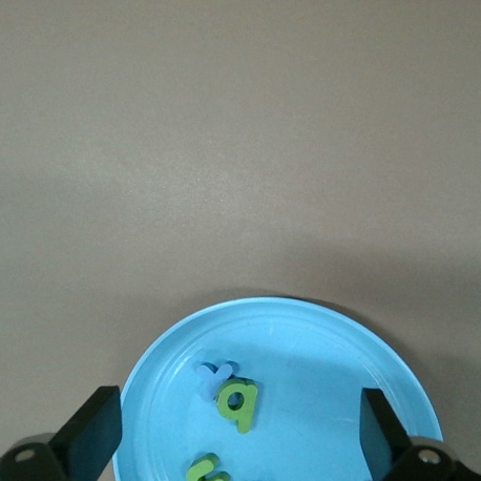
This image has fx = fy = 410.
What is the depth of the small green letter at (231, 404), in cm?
25.5
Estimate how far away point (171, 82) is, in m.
0.27
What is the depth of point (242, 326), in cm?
25.9
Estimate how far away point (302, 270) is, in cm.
25.9
